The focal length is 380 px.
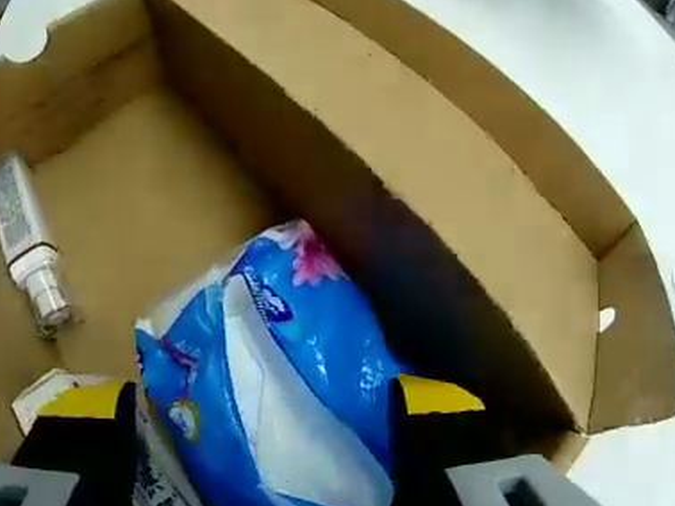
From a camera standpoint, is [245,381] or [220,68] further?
[220,68]

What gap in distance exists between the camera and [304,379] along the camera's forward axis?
0.396ft

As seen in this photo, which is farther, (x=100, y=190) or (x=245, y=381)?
(x=100, y=190)

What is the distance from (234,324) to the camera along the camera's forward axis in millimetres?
125

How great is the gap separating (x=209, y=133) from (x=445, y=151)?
14.1cm

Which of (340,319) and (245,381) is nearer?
(245,381)

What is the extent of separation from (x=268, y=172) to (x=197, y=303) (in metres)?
0.081

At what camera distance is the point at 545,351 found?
10.2 cm

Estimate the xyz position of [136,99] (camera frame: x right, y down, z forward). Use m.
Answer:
(-0.134, -0.105, 0.213)

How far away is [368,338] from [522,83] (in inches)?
10.63

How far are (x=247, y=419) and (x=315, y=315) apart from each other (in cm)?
4.4

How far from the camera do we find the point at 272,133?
152mm

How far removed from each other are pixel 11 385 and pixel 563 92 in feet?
1.428

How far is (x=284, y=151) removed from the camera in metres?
0.154

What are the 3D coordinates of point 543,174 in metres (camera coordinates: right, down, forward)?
(0.136, -0.046, 0.214)

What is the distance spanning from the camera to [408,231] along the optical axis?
11.9cm

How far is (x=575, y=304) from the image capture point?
0.138m

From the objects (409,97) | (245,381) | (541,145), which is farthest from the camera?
(541,145)

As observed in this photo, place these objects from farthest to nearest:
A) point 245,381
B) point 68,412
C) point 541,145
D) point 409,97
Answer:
point 541,145
point 409,97
point 245,381
point 68,412

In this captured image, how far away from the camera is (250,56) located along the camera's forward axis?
12.9cm

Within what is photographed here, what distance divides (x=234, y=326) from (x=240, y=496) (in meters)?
0.061

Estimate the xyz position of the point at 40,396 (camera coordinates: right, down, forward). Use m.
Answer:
(-0.100, 0.054, 0.094)

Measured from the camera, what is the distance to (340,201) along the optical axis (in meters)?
0.142
